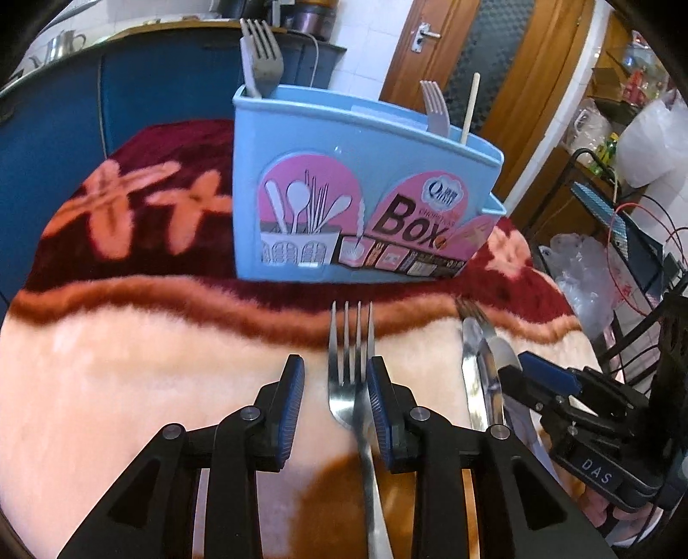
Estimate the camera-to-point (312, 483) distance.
Point (312, 483) sits about 9.7 cm away.
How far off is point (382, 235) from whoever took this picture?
Point (382, 235) sits about 15.0 cm away.
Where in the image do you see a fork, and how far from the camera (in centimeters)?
(346, 403), 12.4 cm
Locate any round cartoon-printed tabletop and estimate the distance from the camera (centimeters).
I'd need a view that shows the round cartoon-printed tabletop, and this one doesn't.
